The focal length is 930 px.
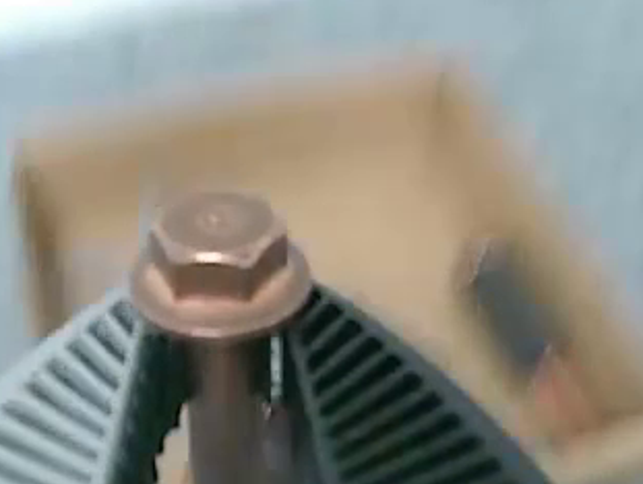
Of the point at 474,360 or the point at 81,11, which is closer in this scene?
the point at 474,360

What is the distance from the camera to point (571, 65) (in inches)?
17.91

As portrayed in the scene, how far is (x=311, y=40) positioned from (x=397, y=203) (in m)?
0.126

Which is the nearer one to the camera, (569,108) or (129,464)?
(129,464)

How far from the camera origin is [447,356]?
1.073 ft

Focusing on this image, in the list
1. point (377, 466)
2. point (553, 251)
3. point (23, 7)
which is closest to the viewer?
point (377, 466)

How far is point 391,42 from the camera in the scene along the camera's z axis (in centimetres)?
46.2

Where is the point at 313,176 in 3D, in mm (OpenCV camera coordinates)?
(-3, -26, 377)

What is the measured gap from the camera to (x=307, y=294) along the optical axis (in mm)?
112

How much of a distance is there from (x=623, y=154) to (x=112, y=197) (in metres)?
0.222

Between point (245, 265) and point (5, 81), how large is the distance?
13.52 inches

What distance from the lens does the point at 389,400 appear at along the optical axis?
0.332ft

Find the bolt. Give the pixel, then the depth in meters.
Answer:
(216, 280), 0.108 meters

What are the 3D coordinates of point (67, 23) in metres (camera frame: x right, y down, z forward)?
(-0.121, -0.104, 0.438)

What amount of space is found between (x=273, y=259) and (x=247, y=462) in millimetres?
36

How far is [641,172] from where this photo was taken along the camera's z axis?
0.405 m

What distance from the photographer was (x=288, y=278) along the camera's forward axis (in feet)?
0.368

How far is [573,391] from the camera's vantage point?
0.310 metres
